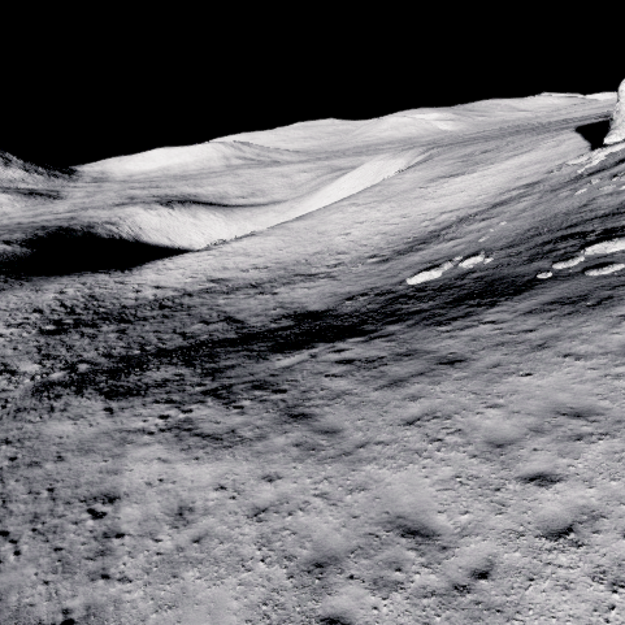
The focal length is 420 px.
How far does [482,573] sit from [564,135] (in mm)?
54168

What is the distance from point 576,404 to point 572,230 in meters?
15.0

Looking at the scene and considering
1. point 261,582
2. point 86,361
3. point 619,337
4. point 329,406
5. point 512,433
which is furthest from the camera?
point 86,361

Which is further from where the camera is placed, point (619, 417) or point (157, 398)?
point (157, 398)

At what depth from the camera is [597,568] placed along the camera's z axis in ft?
18.4

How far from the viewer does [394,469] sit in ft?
28.9

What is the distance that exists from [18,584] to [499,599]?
10.2m

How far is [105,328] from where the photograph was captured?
3223 centimetres

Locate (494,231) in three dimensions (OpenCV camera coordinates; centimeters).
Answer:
(1192, -524, 2676)

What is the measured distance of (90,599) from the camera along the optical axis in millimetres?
8531

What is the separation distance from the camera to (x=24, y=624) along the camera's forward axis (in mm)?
8451

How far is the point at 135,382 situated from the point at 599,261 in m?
20.5

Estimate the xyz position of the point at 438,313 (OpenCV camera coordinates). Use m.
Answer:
(4.99, 0.06, 16.16)

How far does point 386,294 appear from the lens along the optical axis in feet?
73.3

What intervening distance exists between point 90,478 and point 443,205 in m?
37.2

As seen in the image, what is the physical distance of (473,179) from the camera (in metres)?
44.3

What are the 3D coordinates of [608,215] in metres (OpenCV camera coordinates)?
(14.68, -4.81, 20.05)

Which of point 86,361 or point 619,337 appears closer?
point 619,337

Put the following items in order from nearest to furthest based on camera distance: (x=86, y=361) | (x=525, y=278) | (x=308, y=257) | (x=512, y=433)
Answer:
(x=512, y=433) → (x=525, y=278) → (x=86, y=361) → (x=308, y=257)

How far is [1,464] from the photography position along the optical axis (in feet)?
50.6

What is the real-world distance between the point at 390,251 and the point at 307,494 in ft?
89.7

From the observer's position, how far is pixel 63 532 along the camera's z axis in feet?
35.7

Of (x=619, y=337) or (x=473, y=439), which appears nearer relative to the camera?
(x=473, y=439)
